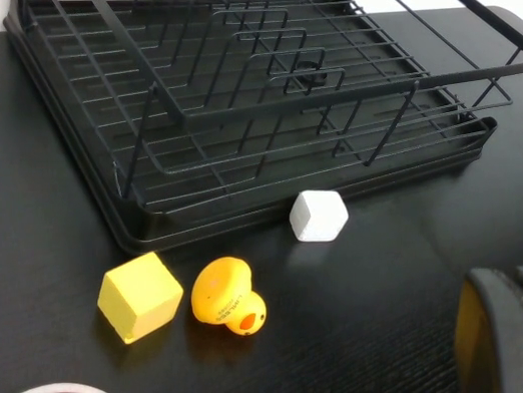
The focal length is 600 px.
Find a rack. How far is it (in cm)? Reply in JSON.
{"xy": [226, 74], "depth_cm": 63.7}
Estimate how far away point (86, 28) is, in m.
0.608
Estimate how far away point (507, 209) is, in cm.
63.2
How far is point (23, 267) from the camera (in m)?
0.401
